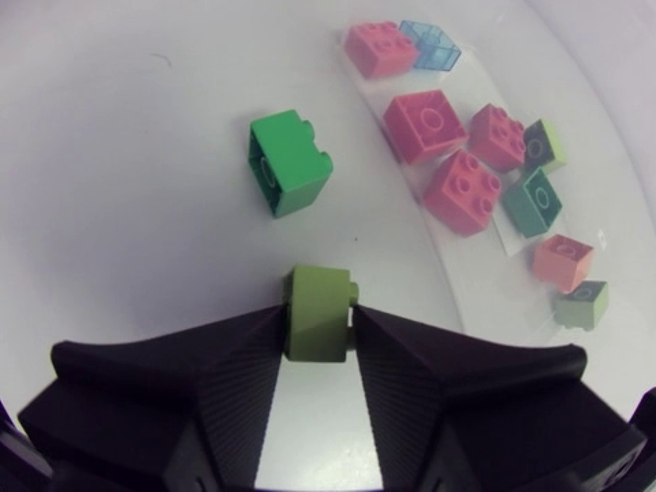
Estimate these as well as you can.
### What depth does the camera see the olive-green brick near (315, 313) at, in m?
~0.095 metres

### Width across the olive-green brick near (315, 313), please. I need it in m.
~0.019 metres

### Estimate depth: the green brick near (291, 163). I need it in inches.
~4.3 inches

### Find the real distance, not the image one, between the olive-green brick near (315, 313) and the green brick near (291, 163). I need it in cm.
~5.2 centimetres

